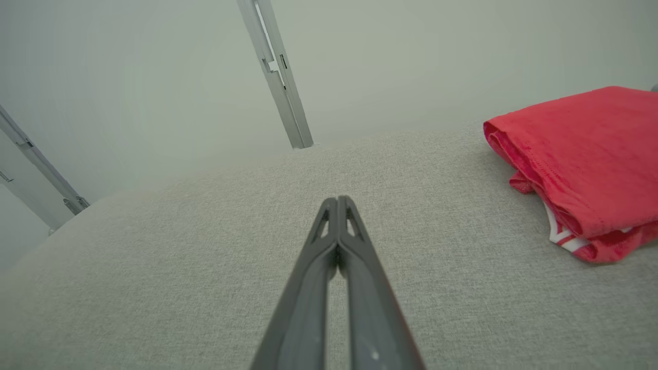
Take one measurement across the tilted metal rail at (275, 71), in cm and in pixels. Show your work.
True size ≈ 7.6 cm
Endpoints: (264, 76), (290, 67)
Apparent size = √((290 − 264)² + (76 − 67)²) = 28 px
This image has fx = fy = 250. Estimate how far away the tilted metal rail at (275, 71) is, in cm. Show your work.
Distance from the camera = focal length × true size ÷ apparent size = 250 × 7.6 ÷ 28 = 67.9 cm
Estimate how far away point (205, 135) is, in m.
0.813
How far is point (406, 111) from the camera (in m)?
0.706
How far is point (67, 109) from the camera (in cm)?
79.8
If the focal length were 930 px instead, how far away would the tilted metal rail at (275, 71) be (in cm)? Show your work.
Distance from the camera = focal length × true size ÷ apparent size = 930 × 7.6 ÷ 28 = 252.4 cm
